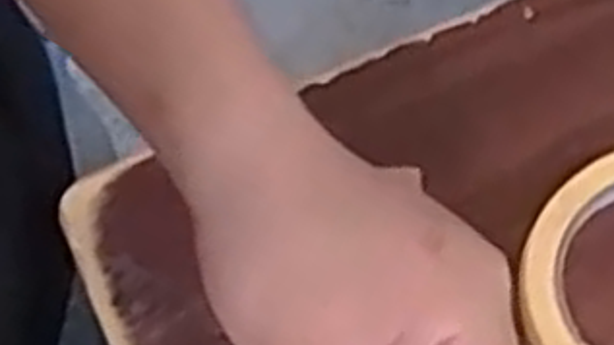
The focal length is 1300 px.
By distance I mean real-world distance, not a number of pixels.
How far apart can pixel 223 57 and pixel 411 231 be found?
0.223ft

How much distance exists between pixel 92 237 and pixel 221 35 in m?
0.162

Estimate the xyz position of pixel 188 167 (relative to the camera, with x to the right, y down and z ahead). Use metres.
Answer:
(-0.031, -0.001, 0.340)

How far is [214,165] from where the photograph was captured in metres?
0.337

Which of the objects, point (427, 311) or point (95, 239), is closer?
point (427, 311)

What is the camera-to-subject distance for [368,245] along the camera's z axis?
33.0 cm

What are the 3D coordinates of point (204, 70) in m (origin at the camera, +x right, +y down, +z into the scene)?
(-0.027, -0.027, 0.341)

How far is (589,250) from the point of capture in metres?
0.486

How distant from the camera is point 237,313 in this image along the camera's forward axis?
0.337 metres

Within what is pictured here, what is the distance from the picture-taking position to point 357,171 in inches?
13.64

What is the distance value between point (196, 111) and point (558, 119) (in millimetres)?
202

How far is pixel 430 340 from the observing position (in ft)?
1.075

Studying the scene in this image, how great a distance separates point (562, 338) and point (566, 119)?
0.303ft

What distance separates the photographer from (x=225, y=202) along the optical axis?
335 millimetres

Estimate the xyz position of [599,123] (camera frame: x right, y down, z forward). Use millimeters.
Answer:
(112, -19, 495)

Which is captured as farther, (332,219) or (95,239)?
(95,239)

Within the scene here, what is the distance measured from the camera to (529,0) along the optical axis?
510 mm

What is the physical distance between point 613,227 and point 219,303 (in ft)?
0.673

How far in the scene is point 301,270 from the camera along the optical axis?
331 millimetres

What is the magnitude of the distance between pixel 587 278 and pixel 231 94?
19.5 centimetres
